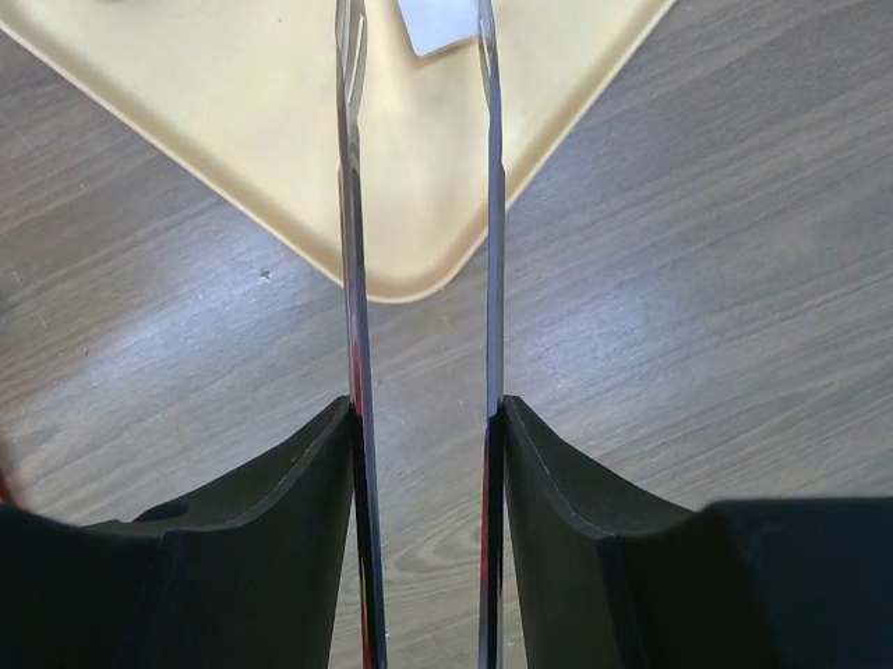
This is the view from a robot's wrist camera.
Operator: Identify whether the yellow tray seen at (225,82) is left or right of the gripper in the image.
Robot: Confirmed: left.
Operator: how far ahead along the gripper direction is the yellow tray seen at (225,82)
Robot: Around 14.0 centimetres to go.
